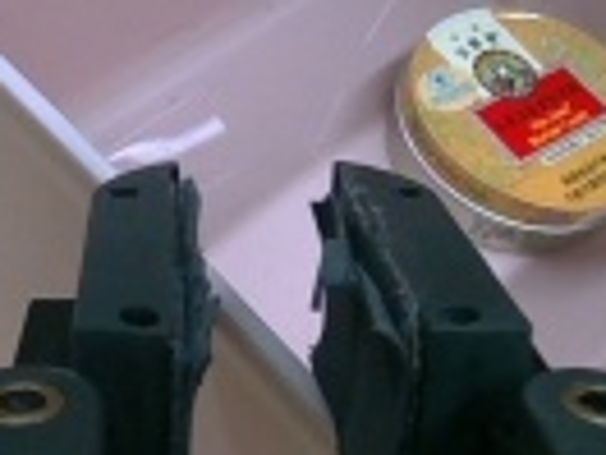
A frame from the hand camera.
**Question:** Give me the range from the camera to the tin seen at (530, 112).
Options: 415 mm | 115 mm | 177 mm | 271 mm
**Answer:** 271 mm

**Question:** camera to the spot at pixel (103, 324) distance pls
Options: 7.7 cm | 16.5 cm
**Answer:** 7.7 cm

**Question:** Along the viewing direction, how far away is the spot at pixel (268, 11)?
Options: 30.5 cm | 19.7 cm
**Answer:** 30.5 cm

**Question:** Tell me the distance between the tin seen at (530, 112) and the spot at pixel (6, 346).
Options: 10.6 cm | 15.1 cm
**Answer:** 15.1 cm

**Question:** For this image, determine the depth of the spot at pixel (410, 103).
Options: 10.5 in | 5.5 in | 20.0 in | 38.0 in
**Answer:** 10.5 in

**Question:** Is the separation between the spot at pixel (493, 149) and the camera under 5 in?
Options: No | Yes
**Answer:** No

